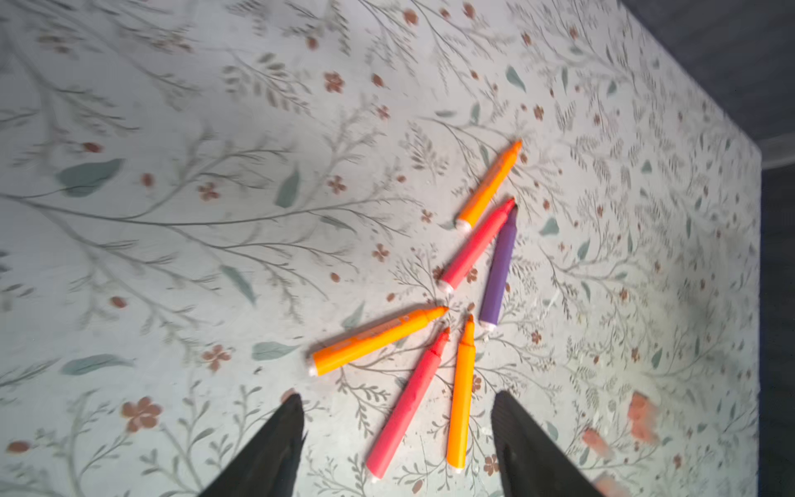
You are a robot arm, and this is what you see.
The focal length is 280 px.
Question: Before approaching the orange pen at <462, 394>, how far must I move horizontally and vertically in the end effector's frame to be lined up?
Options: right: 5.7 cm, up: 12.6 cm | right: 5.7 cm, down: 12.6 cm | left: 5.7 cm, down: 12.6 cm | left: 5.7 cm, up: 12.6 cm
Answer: right: 5.7 cm, down: 12.6 cm

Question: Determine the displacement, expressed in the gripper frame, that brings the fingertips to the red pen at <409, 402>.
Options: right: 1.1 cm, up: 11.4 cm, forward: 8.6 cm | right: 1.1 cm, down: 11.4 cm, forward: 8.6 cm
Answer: right: 1.1 cm, down: 11.4 cm, forward: 8.6 cm

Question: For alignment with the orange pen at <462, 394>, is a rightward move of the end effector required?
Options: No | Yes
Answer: Yes

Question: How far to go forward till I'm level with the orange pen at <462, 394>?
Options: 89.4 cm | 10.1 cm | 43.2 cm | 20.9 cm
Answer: 10.1 cm

